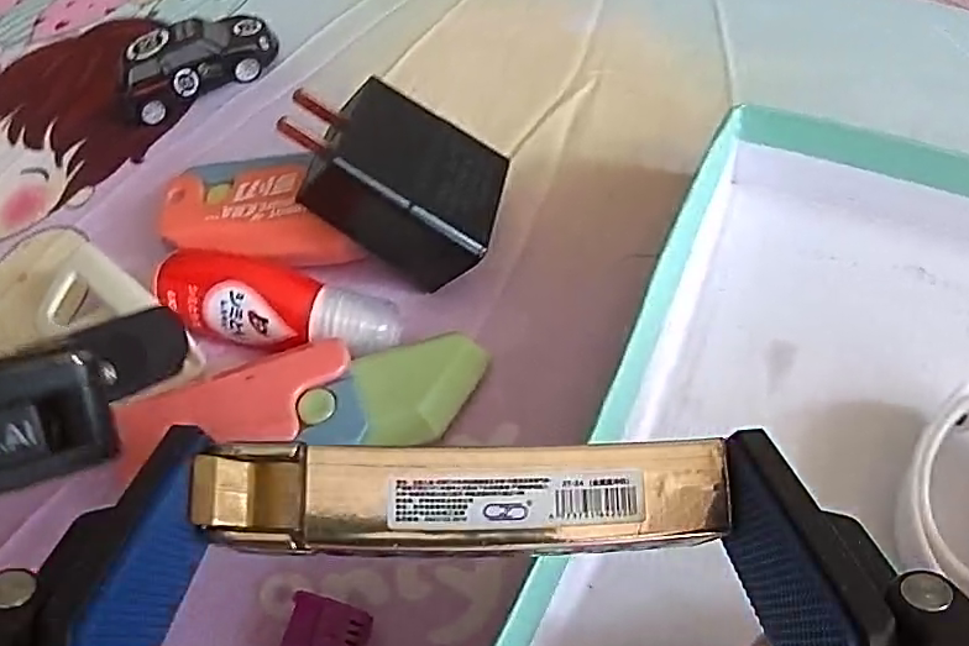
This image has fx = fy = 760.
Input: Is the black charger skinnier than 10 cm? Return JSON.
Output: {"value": true}
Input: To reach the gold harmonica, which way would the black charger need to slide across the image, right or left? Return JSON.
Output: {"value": "right"}
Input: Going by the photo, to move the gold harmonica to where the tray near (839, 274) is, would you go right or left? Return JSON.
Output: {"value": "right"}
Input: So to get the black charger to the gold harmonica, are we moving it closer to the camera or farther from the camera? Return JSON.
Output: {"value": "closer"}
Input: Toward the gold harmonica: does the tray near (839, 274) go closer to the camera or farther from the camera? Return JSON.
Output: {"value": "closer"}
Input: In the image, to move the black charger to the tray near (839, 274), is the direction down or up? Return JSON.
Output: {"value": "down"}
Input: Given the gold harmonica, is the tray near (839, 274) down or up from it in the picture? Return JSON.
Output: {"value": "up"}
